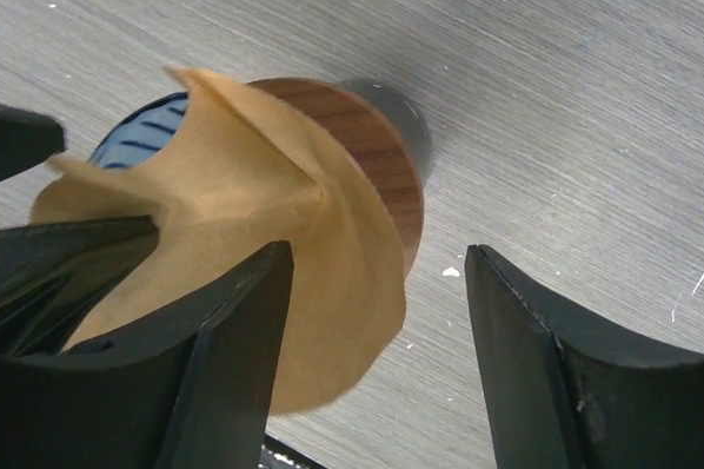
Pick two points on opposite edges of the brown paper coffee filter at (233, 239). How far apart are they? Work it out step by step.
True size ≈ 9.4 cm
Edge pixels: (59, 179), (404, 298)
Size in the image = √((404 − 59)² + (298 − 179)²) = 365 px
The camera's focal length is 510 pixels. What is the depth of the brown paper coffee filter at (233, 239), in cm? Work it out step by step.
Depth = focal length × true size / size in the image = 510 × 9.4 / 365 = 13.1 cm
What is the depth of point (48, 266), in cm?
10.9
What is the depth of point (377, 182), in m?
0.180
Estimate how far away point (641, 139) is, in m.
0.300
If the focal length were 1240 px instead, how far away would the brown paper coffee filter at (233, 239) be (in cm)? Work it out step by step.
Depth = focal length × true size / size in the image = 1240 × 9.4 / 365 = 31.9 cm
